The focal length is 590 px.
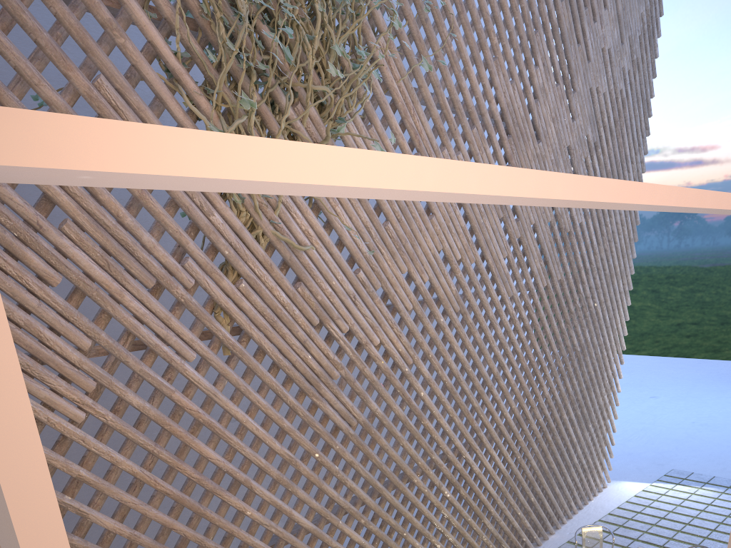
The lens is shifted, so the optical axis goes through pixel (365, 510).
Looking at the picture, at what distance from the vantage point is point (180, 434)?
1.67 metres

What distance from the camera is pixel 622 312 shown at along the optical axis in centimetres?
442

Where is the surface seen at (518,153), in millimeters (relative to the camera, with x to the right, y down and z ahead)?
(729, -1701, 2798)

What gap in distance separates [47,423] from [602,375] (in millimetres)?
4031

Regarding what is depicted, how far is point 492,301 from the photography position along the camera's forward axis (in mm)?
2925

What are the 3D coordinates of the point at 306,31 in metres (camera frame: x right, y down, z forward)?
(-0.17, -1.38, 1.69)

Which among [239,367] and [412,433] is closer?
[412,433]

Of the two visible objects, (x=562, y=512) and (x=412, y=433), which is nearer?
(x=412, y=433)

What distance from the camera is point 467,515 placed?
10.3ft

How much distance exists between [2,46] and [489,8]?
4.25m

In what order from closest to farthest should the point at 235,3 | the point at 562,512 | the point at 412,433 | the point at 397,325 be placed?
1. the point at 235,3
2. the point at 397,325
3. the point at 412,433
4. the point at 562,512

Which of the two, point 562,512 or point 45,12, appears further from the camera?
point 562,512

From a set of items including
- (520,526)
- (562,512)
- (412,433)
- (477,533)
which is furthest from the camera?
(562,512)

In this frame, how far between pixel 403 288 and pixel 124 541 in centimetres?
198

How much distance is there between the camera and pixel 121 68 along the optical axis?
263 centimetres

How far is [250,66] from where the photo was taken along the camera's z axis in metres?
1.55

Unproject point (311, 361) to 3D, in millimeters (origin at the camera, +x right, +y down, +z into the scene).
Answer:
(-184, -509, 2008)

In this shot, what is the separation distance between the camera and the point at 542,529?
4.03 m

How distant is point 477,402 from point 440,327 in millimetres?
501

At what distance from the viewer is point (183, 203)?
1.54 metres

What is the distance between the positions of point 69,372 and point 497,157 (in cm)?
224

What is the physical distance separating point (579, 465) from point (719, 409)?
4114 millimetres

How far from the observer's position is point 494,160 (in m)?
2.75
